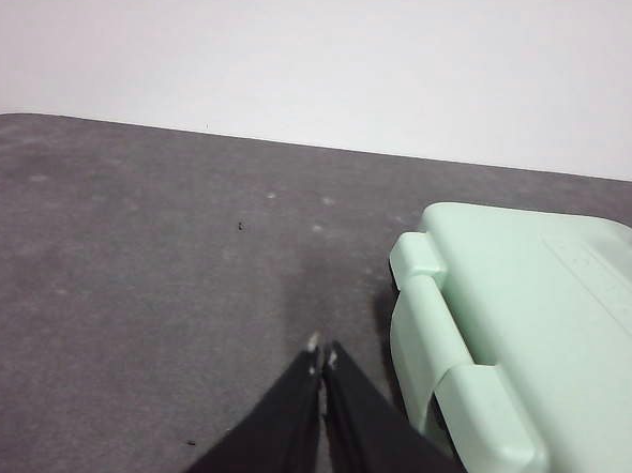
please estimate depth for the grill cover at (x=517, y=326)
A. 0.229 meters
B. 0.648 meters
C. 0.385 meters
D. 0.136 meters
A
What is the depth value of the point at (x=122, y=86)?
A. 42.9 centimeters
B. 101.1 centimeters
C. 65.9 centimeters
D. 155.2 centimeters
C
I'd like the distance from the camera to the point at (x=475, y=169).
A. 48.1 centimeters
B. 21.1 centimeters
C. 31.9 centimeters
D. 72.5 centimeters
D
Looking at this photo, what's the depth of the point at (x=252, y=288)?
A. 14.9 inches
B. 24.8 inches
A
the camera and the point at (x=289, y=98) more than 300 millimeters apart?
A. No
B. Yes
B
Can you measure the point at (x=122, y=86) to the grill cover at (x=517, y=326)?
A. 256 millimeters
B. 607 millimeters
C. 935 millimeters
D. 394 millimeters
B
